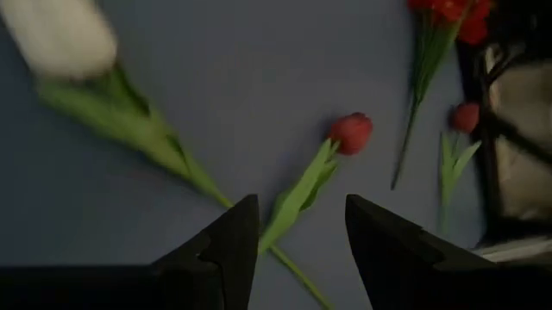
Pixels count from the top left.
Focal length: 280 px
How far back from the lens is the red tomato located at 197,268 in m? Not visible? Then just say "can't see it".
can't see it
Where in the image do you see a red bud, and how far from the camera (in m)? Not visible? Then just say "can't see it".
351,133, 0.235 m
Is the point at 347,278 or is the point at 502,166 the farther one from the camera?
the point at 502,166
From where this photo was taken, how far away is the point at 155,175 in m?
0.166 m
